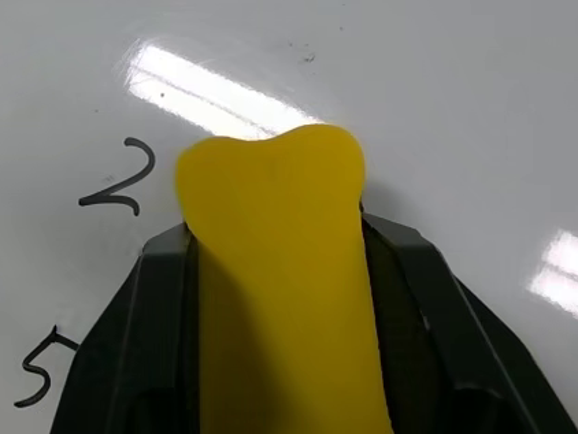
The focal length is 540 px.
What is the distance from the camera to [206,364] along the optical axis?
0.276 ft

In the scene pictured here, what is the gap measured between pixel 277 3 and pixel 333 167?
0.220ft

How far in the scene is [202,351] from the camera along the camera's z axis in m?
0.08

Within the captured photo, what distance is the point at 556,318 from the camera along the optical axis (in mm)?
121

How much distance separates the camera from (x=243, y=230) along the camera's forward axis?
91 mm

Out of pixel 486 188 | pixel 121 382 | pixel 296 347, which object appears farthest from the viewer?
pixel 486 188

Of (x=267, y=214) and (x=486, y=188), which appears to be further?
(x=486, y=188)

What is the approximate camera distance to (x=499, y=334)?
0.07 m

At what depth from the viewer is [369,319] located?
8.6 centimetres

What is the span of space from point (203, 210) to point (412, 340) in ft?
0.13

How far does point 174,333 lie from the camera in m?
0.07

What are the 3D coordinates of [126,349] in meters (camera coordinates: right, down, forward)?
(-0.020, 0.016, 0.065)

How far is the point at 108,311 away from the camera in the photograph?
71 mm

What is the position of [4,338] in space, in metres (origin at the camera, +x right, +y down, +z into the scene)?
(-0.080, 0.035, 0.145)

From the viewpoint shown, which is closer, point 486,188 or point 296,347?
point 296,347

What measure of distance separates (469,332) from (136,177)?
0.10 meters

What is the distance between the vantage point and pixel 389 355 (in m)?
0.08

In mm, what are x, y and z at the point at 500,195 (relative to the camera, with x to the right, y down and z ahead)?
(47, -5, 126)

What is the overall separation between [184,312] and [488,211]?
8.1cm

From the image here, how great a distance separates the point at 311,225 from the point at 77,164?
8.6 cm

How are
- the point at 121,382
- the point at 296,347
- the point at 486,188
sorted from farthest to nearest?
the point at 486,188 > the point at 296,347 > the point at 121,382

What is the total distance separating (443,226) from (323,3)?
64 millimetres
